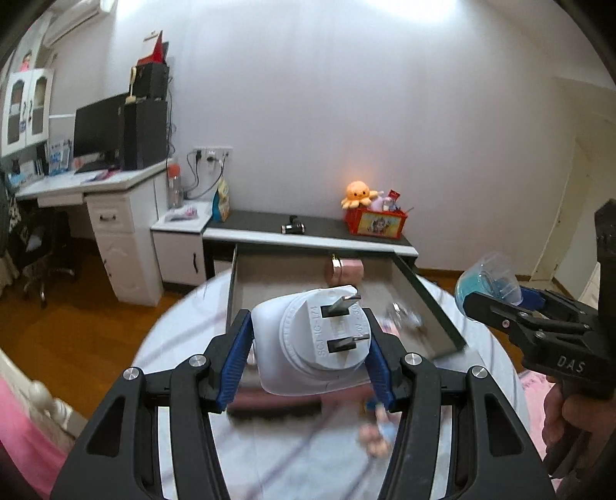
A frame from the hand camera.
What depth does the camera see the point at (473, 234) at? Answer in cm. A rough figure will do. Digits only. 164
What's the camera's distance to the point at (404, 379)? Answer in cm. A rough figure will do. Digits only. 7
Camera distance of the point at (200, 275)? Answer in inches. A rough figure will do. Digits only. 48
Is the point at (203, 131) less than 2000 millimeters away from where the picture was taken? Yes
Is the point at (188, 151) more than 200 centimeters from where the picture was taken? No
